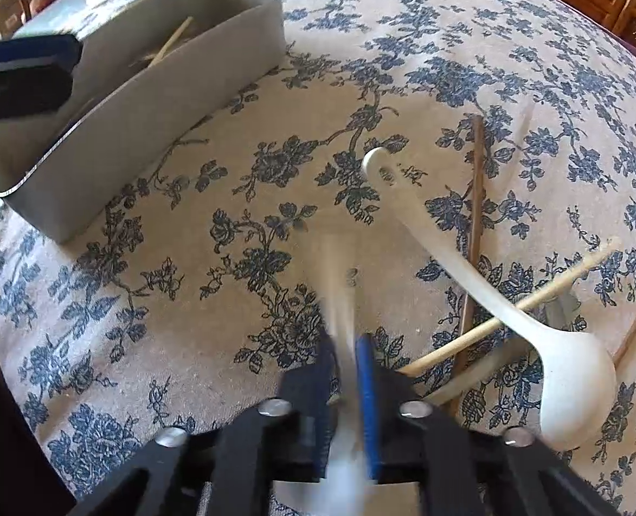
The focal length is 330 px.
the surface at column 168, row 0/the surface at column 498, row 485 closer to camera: surface at column 498, row 485
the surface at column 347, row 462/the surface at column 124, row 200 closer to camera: surface at column 347, row 462
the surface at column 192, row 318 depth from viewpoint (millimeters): 137
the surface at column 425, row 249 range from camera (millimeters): 147
